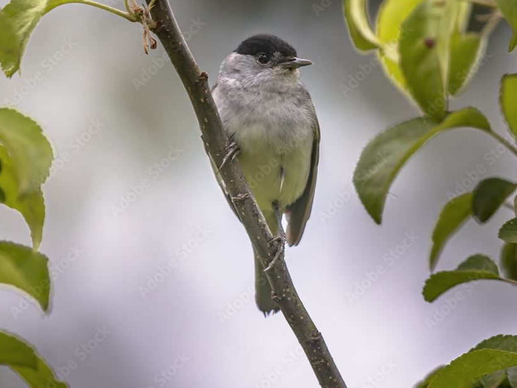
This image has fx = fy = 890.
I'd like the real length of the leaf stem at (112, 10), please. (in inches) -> Roughly 1.2 inches at its longest.
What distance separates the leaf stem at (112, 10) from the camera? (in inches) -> The depth is 15.6 inches.
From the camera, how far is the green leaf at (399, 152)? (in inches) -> About 15.5 inches from the camera.
